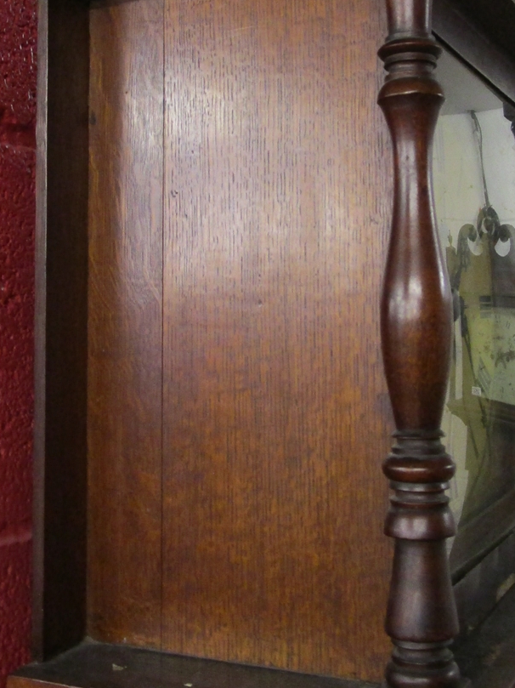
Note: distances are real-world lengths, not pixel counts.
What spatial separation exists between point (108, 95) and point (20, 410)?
24 centimetres

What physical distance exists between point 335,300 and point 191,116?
165 mm

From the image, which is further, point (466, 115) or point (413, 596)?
point (466, 115)

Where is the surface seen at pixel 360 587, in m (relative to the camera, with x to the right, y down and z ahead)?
(0.06, 0.15, 0.59)

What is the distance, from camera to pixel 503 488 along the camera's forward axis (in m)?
0.82

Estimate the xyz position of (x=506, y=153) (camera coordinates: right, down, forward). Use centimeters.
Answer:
(24, -18, 88)

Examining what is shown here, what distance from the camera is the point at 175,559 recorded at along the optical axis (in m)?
0.65

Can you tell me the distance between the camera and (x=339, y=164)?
1.94ft

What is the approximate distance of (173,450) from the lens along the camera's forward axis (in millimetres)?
649

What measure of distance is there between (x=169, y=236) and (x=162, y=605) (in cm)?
25

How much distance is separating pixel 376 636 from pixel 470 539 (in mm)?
146

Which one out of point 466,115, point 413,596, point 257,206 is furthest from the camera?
point 466,115

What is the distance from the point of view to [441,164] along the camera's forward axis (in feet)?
2.16

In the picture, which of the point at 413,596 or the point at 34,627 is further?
the point at 34,627

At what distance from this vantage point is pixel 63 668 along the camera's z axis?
2.11ft

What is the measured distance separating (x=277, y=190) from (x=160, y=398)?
0.54 feet

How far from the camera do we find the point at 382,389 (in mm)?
581

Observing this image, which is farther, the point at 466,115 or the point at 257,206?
the point at 466,115

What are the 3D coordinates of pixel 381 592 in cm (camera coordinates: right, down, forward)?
(8, 15, 59)

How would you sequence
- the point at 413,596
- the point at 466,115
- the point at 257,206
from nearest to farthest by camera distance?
1. the point at 413,596
2. the point at 257,206
3. the point at 466,115

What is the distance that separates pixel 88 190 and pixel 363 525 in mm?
306

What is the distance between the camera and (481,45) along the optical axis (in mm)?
753

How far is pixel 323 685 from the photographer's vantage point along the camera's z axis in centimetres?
60
